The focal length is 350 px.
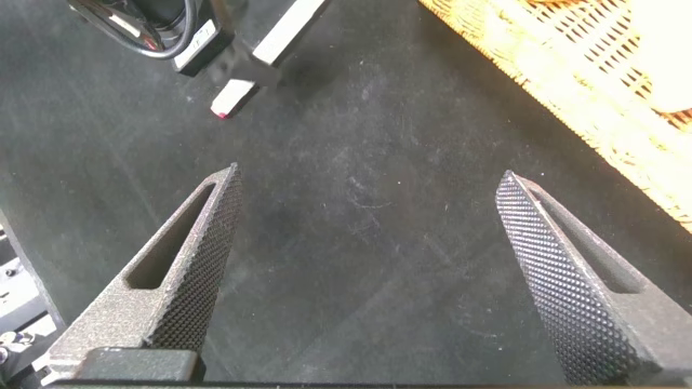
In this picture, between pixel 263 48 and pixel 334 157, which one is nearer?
pixel 334 157

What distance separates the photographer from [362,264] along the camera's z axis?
28.2cm

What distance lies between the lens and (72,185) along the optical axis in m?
0.366

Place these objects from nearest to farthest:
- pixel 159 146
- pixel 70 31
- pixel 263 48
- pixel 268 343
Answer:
pixel 268 343, pixel 263 48, pixel 159 146, pixel 70 31

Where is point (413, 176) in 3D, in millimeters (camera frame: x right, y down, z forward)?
(55, -17, 278)

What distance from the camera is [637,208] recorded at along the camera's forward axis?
24.1 centimetres

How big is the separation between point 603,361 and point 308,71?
288 millimetres

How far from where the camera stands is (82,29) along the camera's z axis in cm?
38.1

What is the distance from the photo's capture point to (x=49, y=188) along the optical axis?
374 mm

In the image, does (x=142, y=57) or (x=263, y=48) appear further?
(x=142, y=57)

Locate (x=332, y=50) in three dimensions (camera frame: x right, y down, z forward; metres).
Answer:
(-0.010, -0.129, 0.305)

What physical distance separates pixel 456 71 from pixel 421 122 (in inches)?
1.92

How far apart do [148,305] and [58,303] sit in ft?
1.269

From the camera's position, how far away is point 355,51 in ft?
0.984

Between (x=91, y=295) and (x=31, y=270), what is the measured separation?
0.088 m

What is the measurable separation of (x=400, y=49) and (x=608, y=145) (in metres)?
0.167

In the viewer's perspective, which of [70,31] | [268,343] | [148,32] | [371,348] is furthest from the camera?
[70,31]

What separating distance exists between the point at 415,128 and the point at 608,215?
0.150 metres

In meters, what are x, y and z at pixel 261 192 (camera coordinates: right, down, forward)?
(-0.073, -0.005, 0.310)

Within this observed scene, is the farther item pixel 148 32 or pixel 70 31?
pixel 70 31

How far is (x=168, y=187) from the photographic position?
33.6 cm

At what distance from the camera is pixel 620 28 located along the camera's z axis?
0.814ft

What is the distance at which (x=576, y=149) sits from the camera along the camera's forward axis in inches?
9.95
